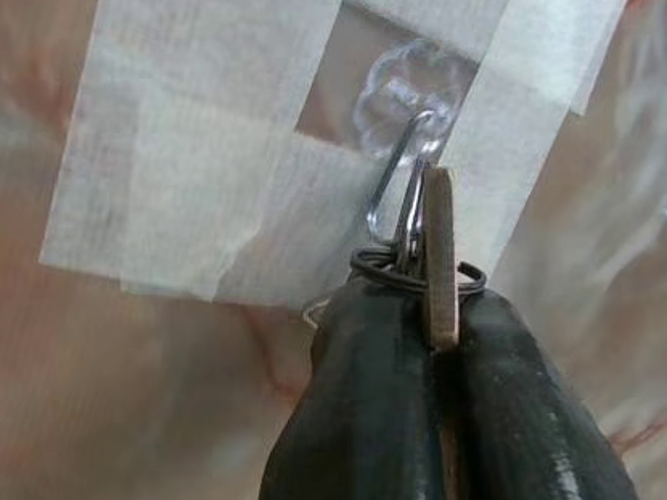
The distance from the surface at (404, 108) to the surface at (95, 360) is 3 in.
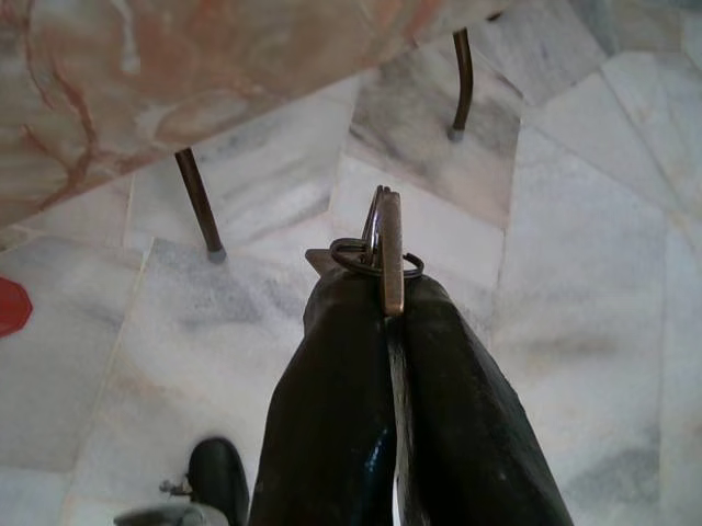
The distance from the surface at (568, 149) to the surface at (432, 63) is 12 in.
